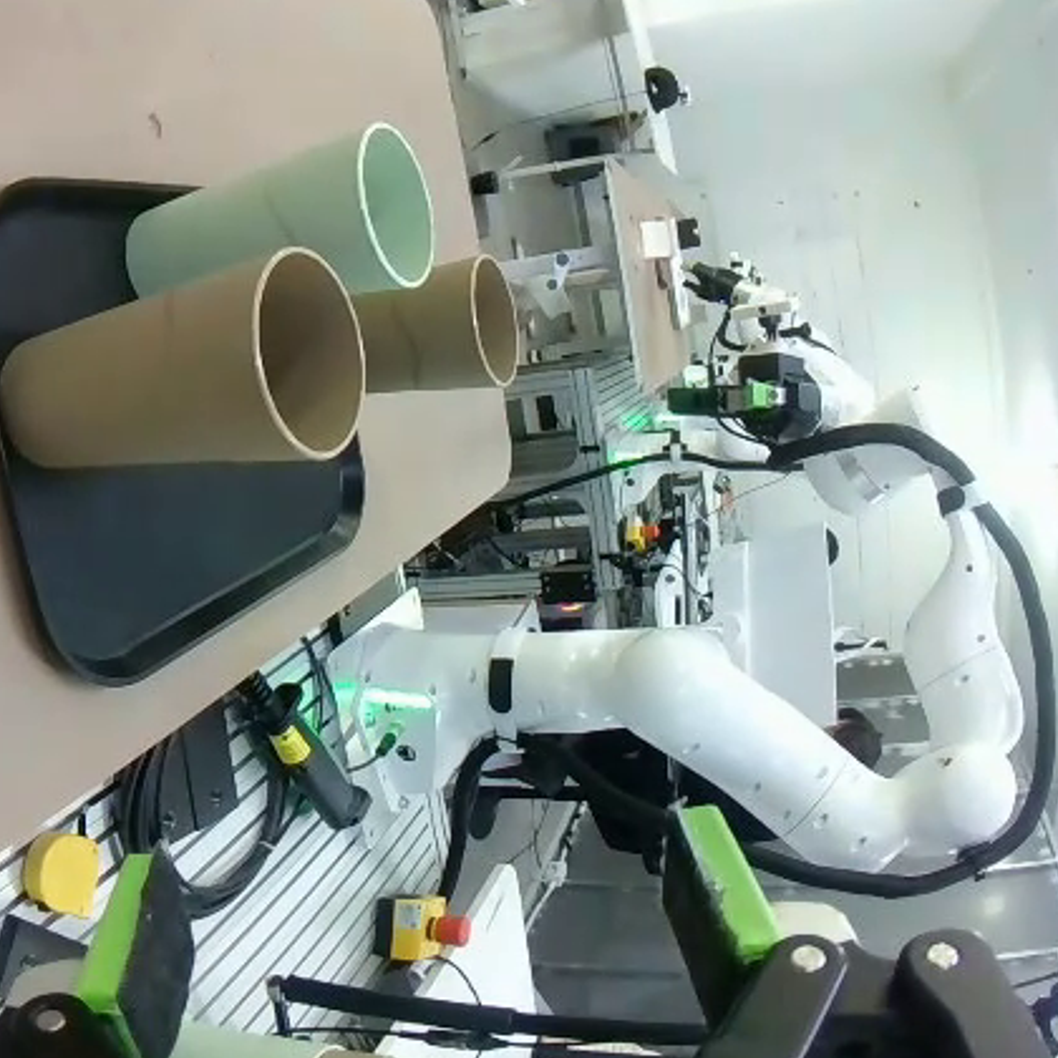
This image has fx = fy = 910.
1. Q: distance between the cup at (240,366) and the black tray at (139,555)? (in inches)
7.8 inches
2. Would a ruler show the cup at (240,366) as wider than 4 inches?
no
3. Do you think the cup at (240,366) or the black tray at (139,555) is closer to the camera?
the cup
